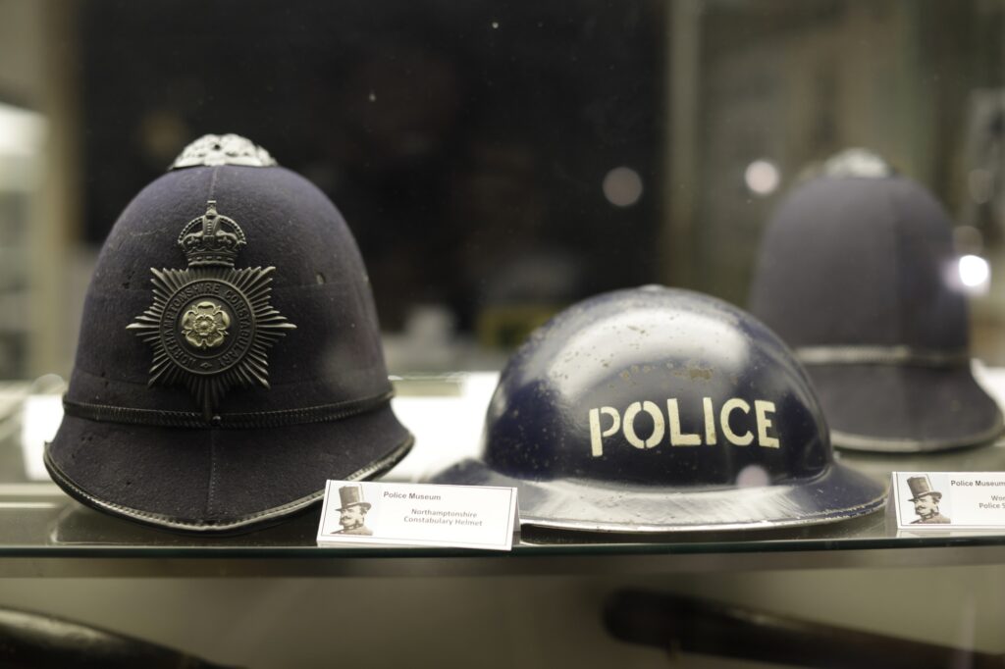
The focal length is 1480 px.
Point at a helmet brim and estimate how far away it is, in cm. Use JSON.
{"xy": [680, 503], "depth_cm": 92.7}
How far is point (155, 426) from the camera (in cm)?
95.5
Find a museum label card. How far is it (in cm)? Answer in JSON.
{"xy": [418, 515], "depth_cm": 88.7}
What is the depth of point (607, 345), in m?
0.982
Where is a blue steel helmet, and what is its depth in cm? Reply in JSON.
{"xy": [661, 422], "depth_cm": 94.6}
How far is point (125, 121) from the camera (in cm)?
127.0
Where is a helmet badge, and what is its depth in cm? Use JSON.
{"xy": [211, 317], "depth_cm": 93.2}
